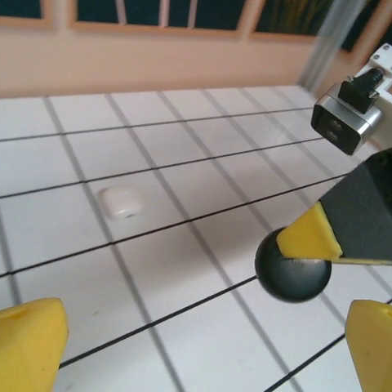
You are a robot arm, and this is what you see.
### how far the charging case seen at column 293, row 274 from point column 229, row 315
Best guess: 0.15 m.

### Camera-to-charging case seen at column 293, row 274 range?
It's roughly 0.21 m from the lens.

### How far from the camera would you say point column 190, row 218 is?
0.41 m, roughly.

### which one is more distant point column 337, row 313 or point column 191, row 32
point column 191, row 32

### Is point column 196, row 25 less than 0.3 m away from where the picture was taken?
nope

